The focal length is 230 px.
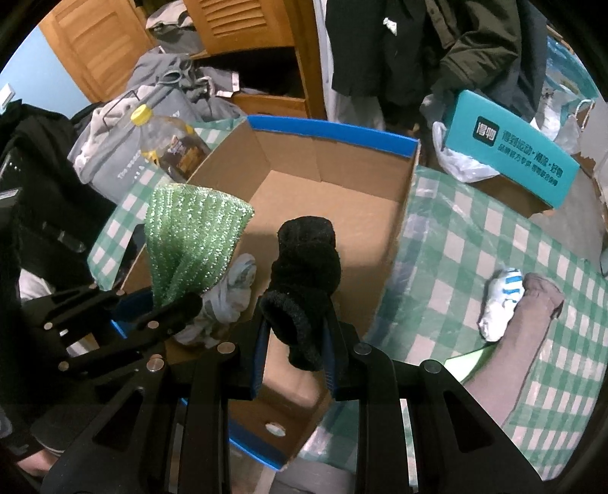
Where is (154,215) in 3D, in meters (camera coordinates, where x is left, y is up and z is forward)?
(0.101, 0.022, 0.148)

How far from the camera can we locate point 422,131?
0.654 m

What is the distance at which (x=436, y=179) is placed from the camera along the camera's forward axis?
0.284m

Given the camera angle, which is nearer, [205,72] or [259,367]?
[259,367]

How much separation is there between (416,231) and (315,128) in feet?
0.573

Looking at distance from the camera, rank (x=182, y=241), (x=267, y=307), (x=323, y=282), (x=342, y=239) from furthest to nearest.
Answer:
(x=342, y=239)
(x=182, y=241)
(x=323, y=282)
(x=267, y=307)

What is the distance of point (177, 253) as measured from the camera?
0.149 metres

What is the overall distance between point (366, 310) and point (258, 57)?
1.053 metres

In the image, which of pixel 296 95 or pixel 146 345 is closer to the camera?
pixel 146 345

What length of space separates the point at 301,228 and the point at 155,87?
1.894ft

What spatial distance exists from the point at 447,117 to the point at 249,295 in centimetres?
51.8

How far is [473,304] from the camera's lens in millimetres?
224

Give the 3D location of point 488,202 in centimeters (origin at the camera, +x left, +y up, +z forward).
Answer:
(-28.8, 6.5, 25.5)

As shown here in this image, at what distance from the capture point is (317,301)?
103 millimetres

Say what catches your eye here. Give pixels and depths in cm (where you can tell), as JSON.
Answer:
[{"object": "cardboard box", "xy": [334, 182], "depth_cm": 32.4}, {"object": "black sock", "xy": [304, 281]}, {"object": "green cloth", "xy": [190, 243], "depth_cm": 15.0}]

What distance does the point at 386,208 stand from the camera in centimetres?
29.3

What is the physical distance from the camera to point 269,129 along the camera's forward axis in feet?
0.936

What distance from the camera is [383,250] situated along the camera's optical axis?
0.272m
